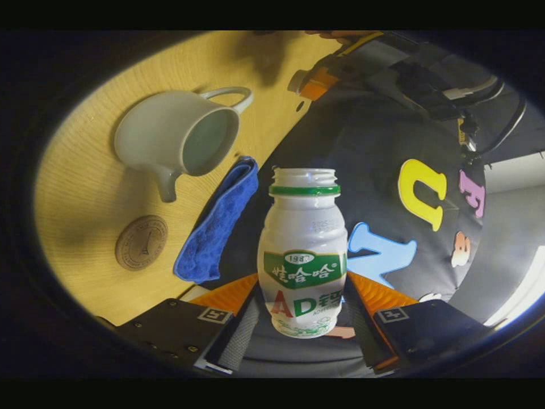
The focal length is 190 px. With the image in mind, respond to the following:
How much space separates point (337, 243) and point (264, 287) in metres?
0.06

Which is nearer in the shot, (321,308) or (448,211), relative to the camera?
(321,308)

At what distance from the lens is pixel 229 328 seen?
6.8cm

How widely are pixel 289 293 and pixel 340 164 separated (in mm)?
598

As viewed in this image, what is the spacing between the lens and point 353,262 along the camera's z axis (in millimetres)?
575

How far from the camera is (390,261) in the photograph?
551 millimetres

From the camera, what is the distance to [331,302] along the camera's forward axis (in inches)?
4.06

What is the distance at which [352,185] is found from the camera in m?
0.60

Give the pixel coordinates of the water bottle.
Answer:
[304, 250]

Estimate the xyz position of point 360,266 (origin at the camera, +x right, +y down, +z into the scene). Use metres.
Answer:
(0.306, 0.241, 0.568)

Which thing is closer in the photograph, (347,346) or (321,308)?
(321,308)

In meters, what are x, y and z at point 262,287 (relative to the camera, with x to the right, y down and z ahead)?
(-0.008, 0.063, 0.115)

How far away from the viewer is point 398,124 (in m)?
0.58

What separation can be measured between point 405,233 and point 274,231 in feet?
2.27

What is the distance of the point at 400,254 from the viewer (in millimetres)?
546

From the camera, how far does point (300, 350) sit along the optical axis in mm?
419

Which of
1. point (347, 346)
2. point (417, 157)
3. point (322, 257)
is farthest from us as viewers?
point (417, 157)

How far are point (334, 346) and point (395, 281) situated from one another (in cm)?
36.9
